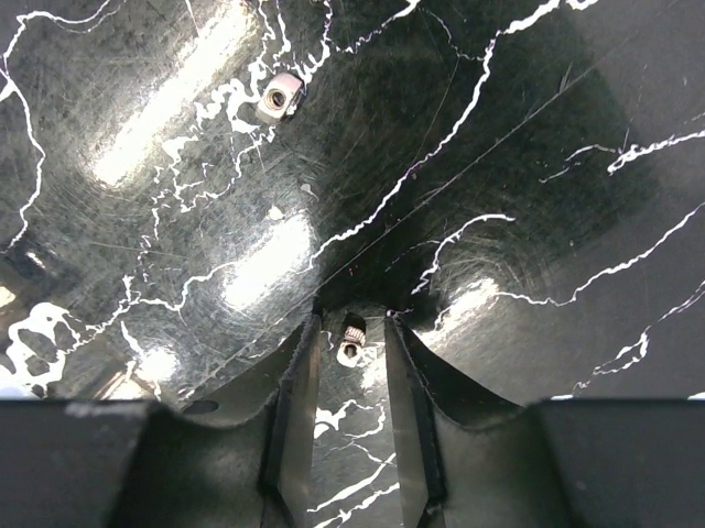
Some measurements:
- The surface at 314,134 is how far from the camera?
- about 5.1 inches
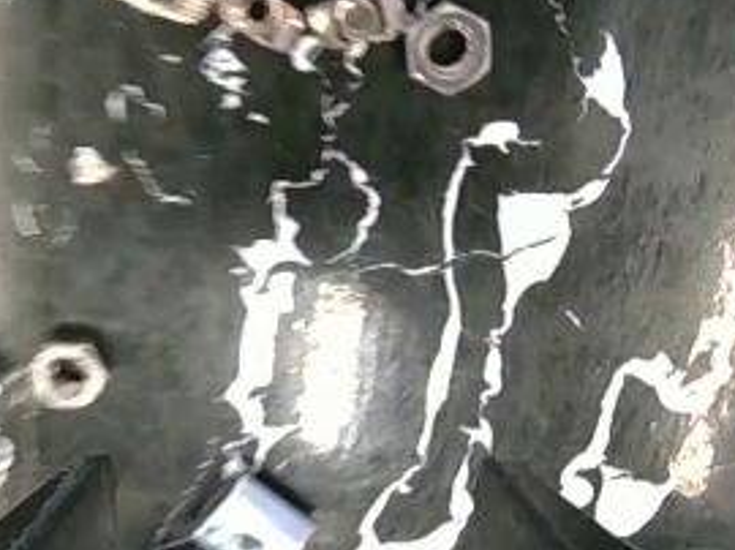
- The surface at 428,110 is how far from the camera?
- about 7.4 inches
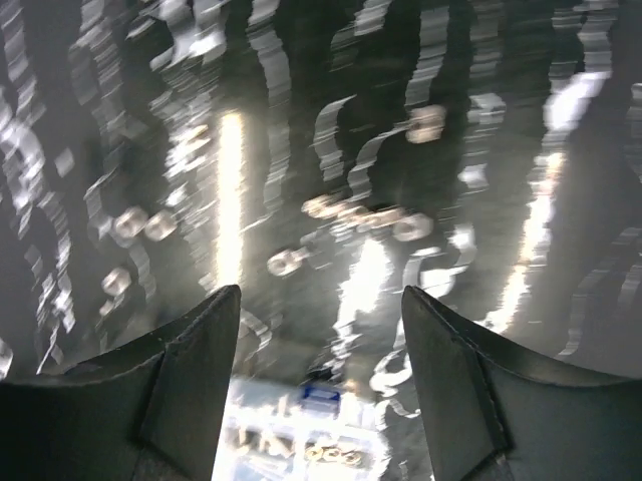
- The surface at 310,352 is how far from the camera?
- about 9.8 inches
